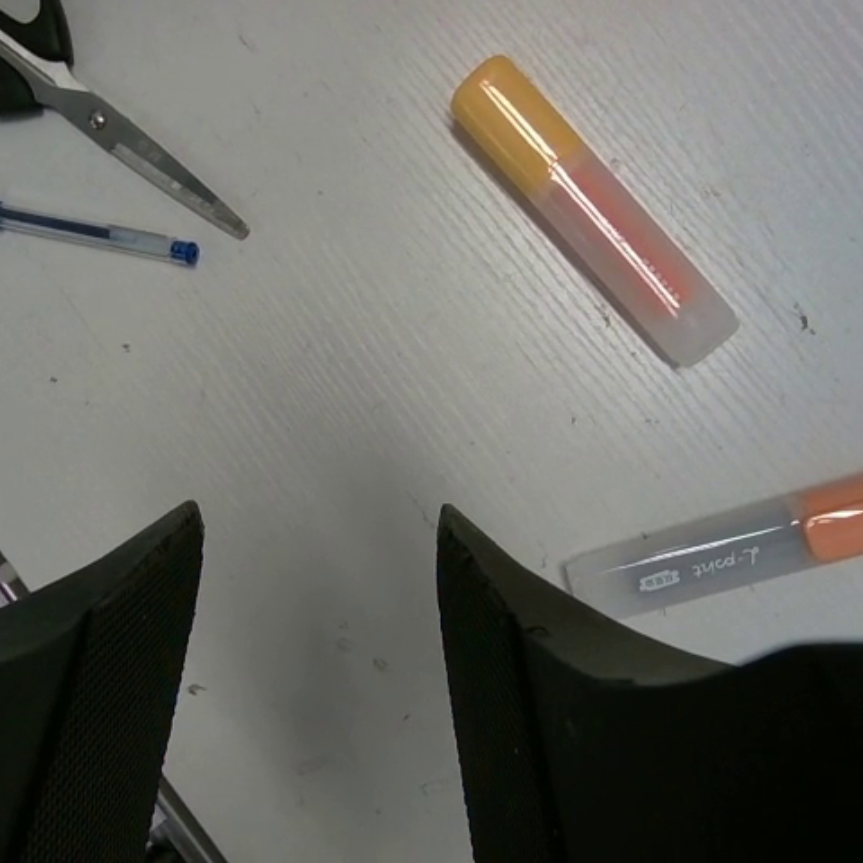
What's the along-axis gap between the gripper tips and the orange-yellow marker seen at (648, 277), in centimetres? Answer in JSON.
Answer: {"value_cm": 10}
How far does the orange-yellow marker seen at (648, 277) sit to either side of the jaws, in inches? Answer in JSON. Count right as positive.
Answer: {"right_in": 4}
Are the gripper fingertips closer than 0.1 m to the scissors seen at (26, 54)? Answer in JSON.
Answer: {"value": false}
